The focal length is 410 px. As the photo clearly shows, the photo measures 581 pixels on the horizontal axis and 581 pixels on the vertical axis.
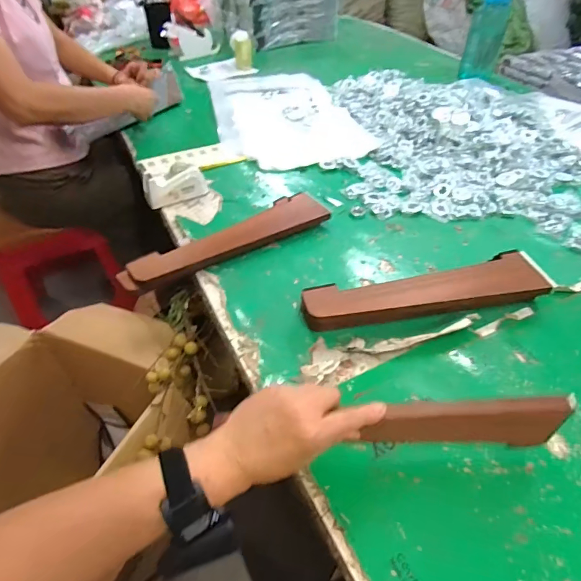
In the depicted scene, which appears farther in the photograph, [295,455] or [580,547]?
[580,547]

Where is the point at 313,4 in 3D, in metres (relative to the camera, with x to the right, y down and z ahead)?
(0.084, -1.055, 1.529)

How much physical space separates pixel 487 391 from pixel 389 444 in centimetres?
15.5

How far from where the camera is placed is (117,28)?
1.653 meters

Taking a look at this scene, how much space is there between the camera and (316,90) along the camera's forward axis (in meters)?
1.137

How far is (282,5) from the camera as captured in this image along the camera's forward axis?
1.470 meters

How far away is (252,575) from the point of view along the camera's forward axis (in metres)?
0.879

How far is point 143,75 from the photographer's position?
104.9 centimetres

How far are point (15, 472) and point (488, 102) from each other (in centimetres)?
137.0

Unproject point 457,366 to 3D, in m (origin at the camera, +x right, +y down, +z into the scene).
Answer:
(0.223, 0.102, 0.554)

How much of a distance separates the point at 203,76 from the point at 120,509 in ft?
4.445

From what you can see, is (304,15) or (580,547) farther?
(304,15)

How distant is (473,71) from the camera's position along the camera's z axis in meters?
1.264

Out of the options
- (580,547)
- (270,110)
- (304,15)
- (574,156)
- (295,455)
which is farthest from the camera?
(304,15)

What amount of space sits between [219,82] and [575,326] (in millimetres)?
1212

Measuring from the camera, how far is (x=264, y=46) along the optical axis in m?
1.535

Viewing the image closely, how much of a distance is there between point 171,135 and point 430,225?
73.1 cm

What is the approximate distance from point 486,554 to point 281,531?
1.958 feet

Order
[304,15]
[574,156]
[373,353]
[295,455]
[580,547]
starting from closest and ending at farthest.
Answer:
1. [295,455]
2. [580,547]
3. [373,353]
4. [574,156]
5. [304,15]

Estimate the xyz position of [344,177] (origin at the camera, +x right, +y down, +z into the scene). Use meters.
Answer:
(0.115, -0.243, 0.889)

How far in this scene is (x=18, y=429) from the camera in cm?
73.0

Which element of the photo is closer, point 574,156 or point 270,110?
point 574,156

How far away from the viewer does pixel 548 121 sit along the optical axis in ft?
3.357
